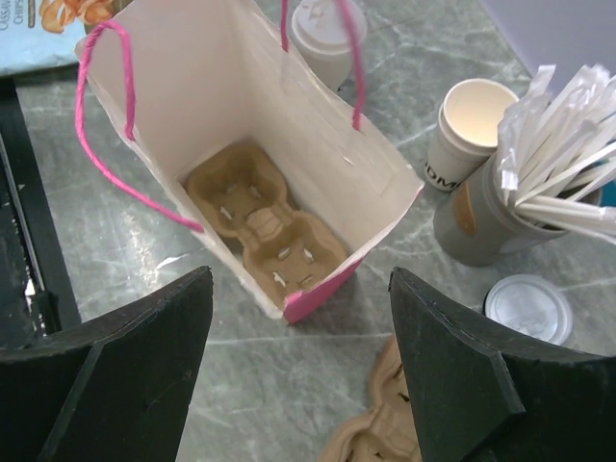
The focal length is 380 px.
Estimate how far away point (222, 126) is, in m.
0.415
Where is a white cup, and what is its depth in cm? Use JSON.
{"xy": [465, 137], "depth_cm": 39.2}
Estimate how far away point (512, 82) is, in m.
0.573
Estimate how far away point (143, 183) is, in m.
0.489
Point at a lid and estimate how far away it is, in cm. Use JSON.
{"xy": [525, 303], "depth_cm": 45.5}
